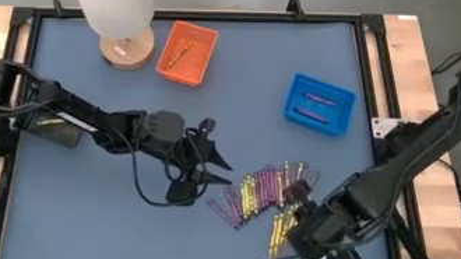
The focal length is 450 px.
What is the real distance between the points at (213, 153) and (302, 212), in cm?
20.4
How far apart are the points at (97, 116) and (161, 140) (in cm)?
12.4
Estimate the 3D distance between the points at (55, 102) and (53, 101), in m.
0.003
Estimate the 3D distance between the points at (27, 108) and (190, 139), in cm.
31.3
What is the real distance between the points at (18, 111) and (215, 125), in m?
0.39
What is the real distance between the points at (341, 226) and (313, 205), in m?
0.16
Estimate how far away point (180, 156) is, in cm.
85.9
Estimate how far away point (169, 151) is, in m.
0.87
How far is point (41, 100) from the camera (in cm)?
71.5
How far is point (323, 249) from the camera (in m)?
0.69
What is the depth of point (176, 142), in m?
0.88
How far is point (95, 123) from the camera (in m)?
0.80
